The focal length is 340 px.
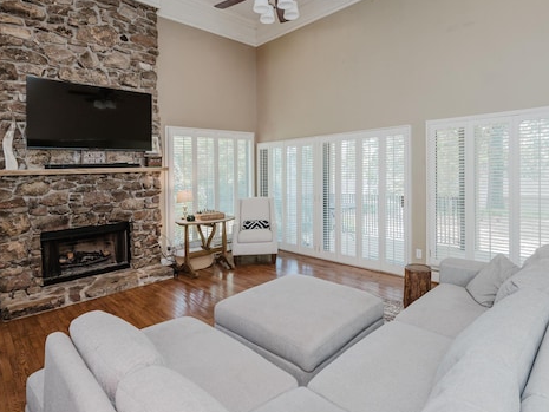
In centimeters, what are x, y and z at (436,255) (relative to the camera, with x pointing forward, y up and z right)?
(408, -62, 205)

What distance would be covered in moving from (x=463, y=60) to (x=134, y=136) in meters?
4.42

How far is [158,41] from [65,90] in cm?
161

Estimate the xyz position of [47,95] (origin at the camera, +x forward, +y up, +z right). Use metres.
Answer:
(4.19, 1.33, -2.67)

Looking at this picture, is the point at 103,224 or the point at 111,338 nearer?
the point at 111,338

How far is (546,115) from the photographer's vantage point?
3.13 m

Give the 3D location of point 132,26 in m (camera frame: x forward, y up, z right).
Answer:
(4.80, 2.53, -1.97)

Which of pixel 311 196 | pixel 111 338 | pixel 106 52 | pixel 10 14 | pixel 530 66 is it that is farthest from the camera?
pixel 311 196

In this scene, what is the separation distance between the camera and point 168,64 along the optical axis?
5.32m

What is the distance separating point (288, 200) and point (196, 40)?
10.2 ft

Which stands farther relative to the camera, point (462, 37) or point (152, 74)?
point (152, 74)

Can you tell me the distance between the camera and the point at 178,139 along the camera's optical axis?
5.45 meters

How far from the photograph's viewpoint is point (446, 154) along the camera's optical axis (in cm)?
391

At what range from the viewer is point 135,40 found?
4.84m

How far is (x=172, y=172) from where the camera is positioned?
5.41 m

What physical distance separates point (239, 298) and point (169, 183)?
328cm

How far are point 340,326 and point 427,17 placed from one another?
13.0 feet

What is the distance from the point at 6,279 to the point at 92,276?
0.81 meters

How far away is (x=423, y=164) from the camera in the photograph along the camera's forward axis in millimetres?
4141

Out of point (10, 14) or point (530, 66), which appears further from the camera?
point (10, 14)

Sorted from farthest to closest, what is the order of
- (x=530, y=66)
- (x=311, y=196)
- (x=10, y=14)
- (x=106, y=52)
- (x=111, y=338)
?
1. (x=311, y=196)
2. (x=106, y=52)
3. (x=10, y=14)
4. (x=530, y=66)
5. (x=111, y=338)

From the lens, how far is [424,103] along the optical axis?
4.09m

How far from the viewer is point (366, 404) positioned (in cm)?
141
